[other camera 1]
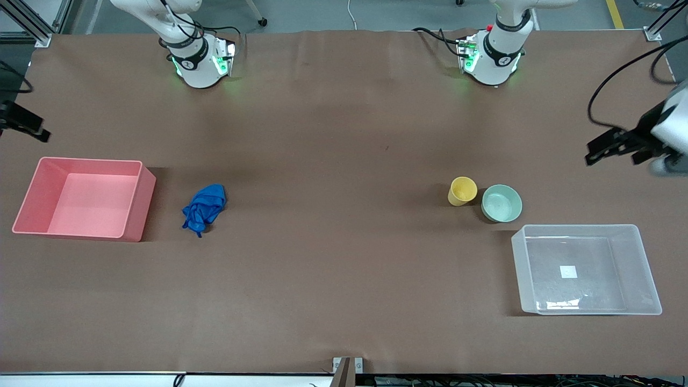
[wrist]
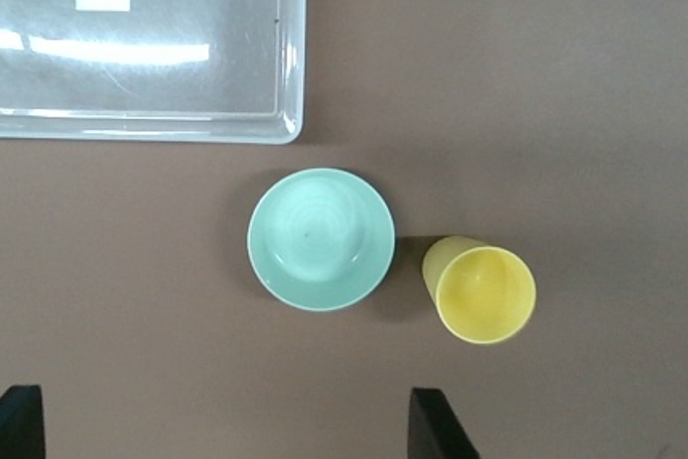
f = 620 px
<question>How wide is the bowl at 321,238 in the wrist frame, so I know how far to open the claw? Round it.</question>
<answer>12 cm</answer>
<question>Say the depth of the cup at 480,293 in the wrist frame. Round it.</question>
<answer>52 cm</answer>
